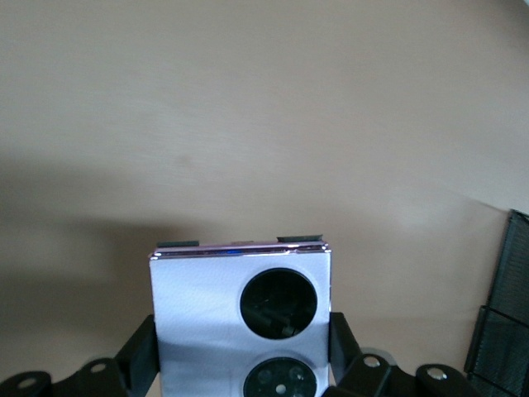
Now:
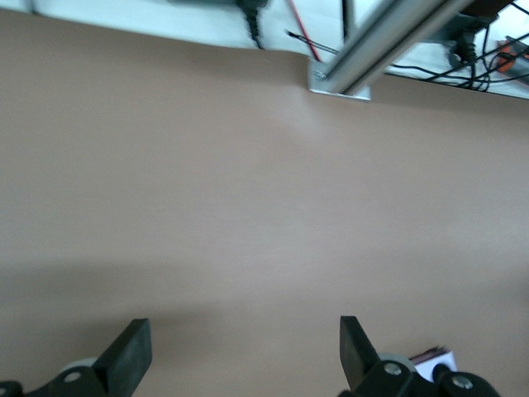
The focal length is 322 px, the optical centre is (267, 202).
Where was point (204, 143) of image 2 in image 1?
out of view
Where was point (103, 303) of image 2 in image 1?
out of view
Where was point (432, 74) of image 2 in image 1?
out of view
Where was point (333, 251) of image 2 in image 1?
[153, 32]
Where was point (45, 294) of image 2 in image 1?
out of view
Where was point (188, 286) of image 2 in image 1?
out of view
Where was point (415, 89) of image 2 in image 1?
out of view
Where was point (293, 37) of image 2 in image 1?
out of view
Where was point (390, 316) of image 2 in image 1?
[225, 180]
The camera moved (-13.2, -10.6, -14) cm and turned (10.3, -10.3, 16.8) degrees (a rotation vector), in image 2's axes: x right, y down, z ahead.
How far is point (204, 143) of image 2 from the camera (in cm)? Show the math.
Match in image 1: out of view, so can't triangulate
Depth ≈ 33.7 cm
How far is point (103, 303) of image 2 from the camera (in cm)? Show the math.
Match in image 1: out of view, so can't triangulate
Depth ≈ 29.1 cm
